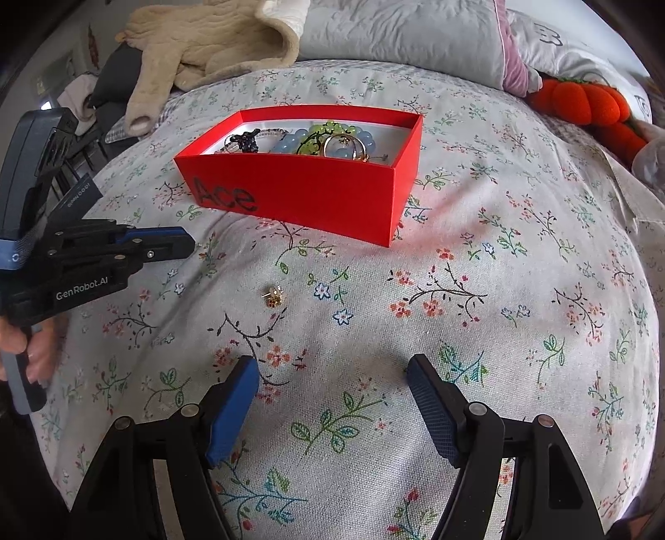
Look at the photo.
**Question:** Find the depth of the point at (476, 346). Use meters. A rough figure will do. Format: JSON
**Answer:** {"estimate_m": 0.12}

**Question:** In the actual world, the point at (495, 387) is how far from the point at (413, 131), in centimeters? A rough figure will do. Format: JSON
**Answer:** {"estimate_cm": 15}

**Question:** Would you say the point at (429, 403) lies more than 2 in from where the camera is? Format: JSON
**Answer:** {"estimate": true}

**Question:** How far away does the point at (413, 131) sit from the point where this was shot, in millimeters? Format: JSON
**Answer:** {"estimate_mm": 130}

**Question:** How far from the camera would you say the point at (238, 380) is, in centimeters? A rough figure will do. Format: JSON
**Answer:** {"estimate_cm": 9}

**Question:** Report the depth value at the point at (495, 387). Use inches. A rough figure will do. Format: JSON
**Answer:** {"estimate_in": 4}

